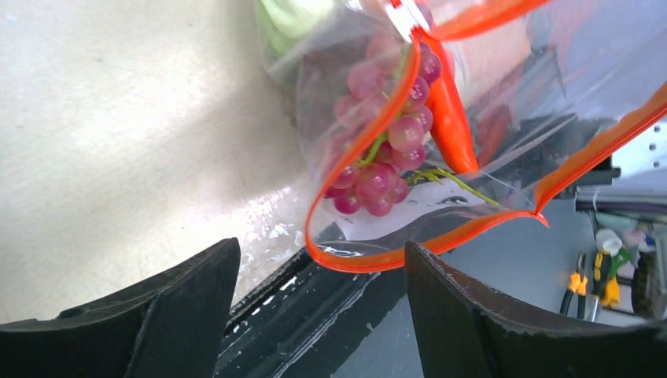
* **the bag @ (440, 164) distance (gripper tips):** 12 cm
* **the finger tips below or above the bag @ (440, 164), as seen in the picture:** below
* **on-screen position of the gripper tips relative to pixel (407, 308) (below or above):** above
